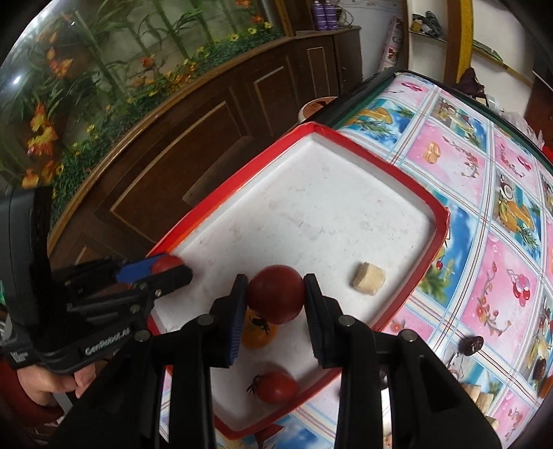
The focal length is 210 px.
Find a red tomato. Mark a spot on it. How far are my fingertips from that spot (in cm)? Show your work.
Where the fingertips would meet: pixel (276, 286), depth ≈ 12.9 cm
Red tomato: pixel (277, 290), depth ≈ 9.9 cm
Forward = object depth − fingertip depth = 9.9 − 12.9 = -3.0 cm
Right of the fingertips ≈ 0.0 cm
Down from the fingertips ≈ -0.6 cm
Total distance = √(forward² + right² + down²) = √((-3.0)² + 0.0² + (-0.6)²) = 3.1 cm
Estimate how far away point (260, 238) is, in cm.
21.3
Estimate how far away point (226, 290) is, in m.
0.195
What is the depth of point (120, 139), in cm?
56.5
